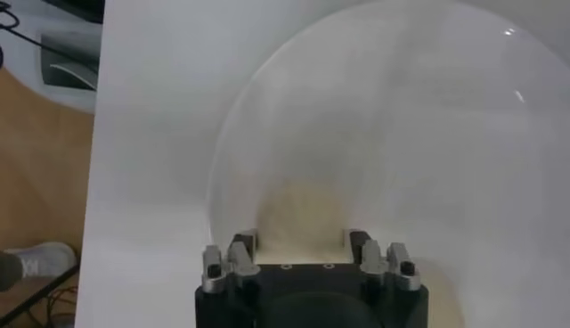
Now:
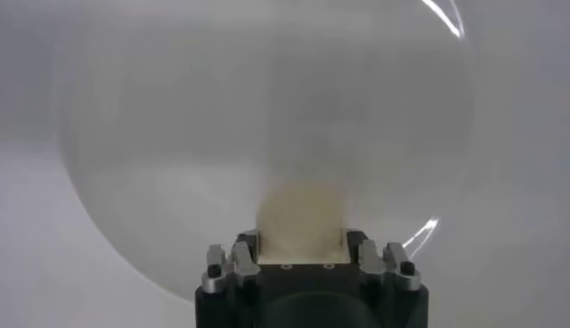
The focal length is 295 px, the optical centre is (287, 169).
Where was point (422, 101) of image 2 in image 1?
[547, 204]
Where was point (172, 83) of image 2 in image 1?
[306, 171]
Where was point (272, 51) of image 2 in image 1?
[400, 148]
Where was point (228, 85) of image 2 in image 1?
[355, 176]
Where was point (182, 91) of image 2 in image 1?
[313, 179]
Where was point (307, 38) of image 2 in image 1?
[434, 138]
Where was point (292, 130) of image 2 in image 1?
[410, 222]
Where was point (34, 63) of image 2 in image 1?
[193, 145]
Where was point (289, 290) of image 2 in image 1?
on the gripper
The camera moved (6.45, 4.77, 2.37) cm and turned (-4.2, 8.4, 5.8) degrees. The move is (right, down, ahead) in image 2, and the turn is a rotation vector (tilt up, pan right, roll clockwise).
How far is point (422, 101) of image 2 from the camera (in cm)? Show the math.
Same point in image 1: (547, 204)
Lens distortion: small
With the camera's turn undone = (547, 204) rotated by (4.2, -8.4, -5.8) degrees = (479, 158)
Shift in x = 479 − 422 = 57 px
Pixels from centre = 479 − 287 = 192 px
Depth = (focal length × move right − pixels from centre × move ahead) / shift = (295 × 6.45 − 192 × 2.37) / 57 = (1902.75 − 455.04) / 57 = 1447.71 / 57 = 25.4 cm
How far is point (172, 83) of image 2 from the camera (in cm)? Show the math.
Same point in image 1: (306, 171)
Lens distortion: small
With the camera's turn undone = (306, 171) rotated by (4.2, -8.4, -5.8) degrees = (262, 150)
Shift in x = 262 − 172 = 90 px
Pixels from centre = 262 − 287 = -25 px
Depth = (focal length × move right − pixels from centre × move ahead) / shift = (295 × 6.45 − (-25) × 2.37) / 90 = (1902.75 − (-59.25)) / 90 = 1962 / 90 = 21.8 cm
